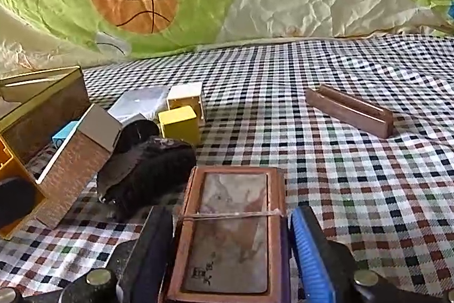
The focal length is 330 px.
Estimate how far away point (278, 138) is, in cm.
26.5
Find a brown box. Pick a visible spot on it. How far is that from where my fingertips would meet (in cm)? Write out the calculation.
Where the fingertips would meet: at (232, 219), depth ≈ 12.9 cm
Brown box: at (227, 280), depth ≈ 9.7 cm
Ahead = object depth - fingertip depth = 9.7 - 12.9 = -3.2 cm
Right of the fingertips ≈ -0.2 cm
Down from the fingertips ≈ 1.2 cm
Total distance = sqrt(ahead^2 + right^2 + down^2) = sqrt((-3.2)^2 + (-0.2)^2 + 1.2^2) = 3.4 cm
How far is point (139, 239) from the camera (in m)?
0.10
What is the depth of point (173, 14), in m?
0.52
